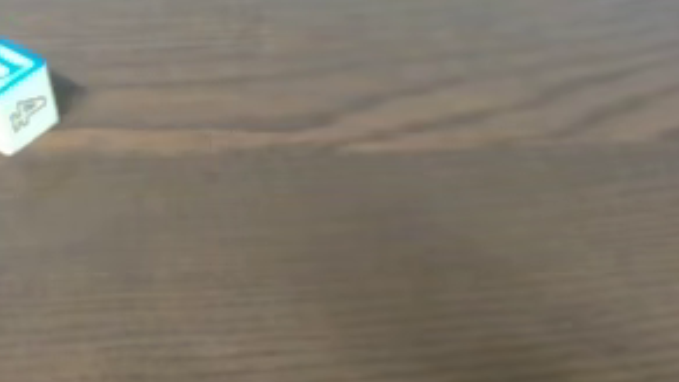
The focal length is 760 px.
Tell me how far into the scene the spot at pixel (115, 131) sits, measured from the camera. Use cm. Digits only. 31.7
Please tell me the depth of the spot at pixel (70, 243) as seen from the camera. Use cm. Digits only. 27.3
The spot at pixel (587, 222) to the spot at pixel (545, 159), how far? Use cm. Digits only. 3.6
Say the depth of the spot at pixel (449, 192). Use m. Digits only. 0.309
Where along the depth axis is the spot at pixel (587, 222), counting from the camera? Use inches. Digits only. 12.0
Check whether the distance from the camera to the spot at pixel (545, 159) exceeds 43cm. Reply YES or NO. NO.
